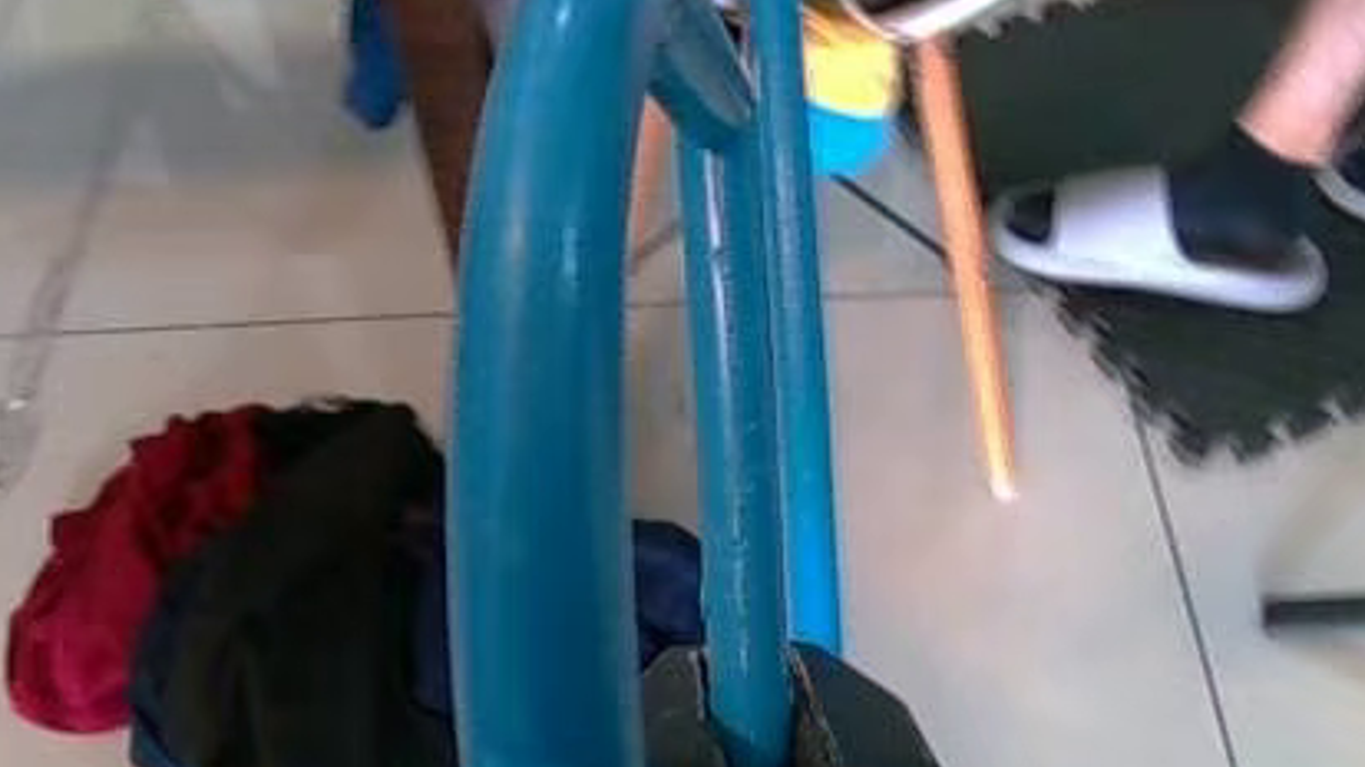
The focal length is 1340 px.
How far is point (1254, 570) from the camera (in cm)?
95.6
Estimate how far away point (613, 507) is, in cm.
6.0
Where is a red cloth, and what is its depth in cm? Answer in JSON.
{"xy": [193, 477], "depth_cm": 92.7}
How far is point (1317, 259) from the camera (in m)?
1.091
